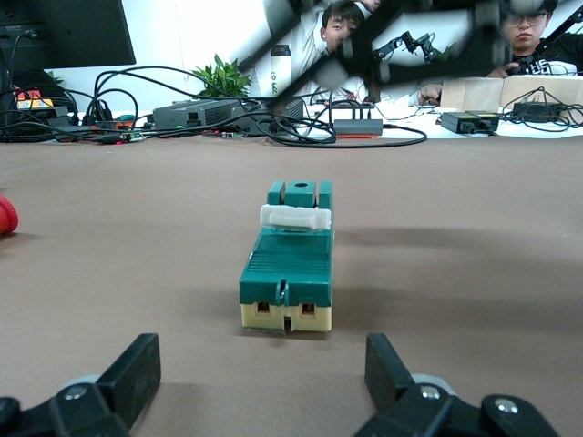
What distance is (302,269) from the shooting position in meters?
0.17

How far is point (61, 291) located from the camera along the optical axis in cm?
21.3

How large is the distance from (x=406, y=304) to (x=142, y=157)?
51.0 centimetres

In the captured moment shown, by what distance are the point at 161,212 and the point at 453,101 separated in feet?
3.28

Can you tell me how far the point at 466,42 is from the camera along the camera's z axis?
0.667ft

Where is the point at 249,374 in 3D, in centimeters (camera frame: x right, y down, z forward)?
(-1.9, 6.5, 15.0)

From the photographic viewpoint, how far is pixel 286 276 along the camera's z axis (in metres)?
0.17

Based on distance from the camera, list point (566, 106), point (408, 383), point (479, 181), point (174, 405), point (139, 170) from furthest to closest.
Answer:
point (566, 106) > point (139, 170) > point (479, 181) > point (174, 405) > point (408, 383)

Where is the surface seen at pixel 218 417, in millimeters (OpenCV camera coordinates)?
(-29, 73, 132)

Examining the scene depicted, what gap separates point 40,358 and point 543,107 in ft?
3.24

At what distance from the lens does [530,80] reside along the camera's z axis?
0.87 meters

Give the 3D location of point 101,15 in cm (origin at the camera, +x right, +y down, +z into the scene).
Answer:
(-42.5, -45.9, 77.3)

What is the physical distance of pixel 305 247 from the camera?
19.2 cm

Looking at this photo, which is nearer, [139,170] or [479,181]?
[479,181]

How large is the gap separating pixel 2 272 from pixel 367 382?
248 millimetres

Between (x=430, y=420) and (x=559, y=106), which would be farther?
(x=559, y=106)

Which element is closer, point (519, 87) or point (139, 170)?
point (139, 170)

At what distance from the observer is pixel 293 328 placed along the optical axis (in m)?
0.17

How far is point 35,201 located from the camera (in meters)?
0.37

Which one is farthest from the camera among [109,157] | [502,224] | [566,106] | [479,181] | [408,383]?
[566,106]

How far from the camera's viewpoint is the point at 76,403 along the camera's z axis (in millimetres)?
100

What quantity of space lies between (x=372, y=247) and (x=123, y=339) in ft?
0.55

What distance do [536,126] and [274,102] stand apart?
0.73m
